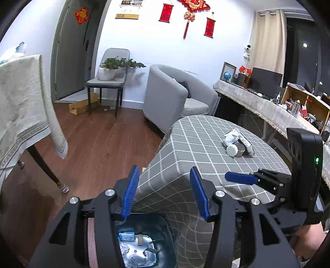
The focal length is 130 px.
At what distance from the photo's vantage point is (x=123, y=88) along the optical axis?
1.572 m

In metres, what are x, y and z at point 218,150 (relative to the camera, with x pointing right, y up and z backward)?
(0.140, -0.037, -0.303)

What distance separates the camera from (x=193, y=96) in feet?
4.771

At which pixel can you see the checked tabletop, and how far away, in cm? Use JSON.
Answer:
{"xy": [198, 144], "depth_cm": 30.8}

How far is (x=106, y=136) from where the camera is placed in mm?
1079

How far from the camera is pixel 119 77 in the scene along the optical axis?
1333mm

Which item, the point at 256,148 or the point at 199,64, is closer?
the point at 256,148

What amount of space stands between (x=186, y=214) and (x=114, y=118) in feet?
4.411

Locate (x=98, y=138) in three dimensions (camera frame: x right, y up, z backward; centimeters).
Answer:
(-59.1, -1.5, -102.6)

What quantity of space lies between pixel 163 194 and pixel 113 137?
0.949m

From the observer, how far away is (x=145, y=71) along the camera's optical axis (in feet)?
4.859

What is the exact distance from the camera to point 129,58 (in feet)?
4.413

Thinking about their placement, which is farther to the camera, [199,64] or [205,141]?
[199,64]

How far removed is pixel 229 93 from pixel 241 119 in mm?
523

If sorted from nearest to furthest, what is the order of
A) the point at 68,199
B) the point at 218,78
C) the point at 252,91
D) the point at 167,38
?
the point at 68,199 → the point at 252,91 → the point at 167,38 → the point at 218,78

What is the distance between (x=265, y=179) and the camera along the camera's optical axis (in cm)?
13.7

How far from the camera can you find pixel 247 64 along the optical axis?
1.447 metres

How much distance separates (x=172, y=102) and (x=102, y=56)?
3.938ft
